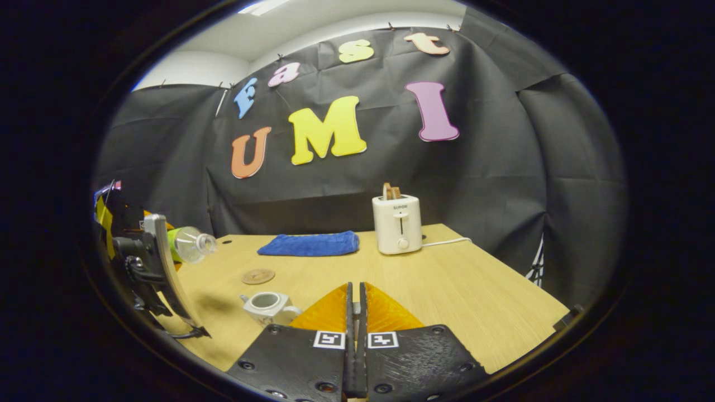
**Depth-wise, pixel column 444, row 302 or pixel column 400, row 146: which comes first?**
pixel column 444, row 302

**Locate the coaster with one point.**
column 258, row 276

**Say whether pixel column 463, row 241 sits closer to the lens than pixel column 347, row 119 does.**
yes

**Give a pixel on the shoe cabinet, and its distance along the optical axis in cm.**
I don't see any shoe cabinet in this image.

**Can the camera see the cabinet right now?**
no

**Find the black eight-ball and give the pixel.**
The camera can't see the black eight-ball from here.

